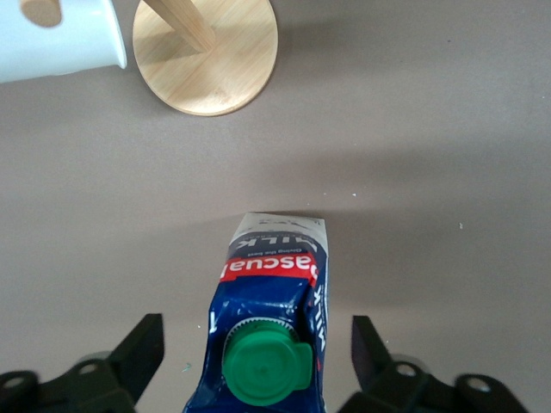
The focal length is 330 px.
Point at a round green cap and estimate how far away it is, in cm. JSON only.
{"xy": [267, 366], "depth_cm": 12.6}
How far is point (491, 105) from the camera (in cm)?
28.9
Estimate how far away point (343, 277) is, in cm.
32.7
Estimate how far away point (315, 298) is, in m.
0.148
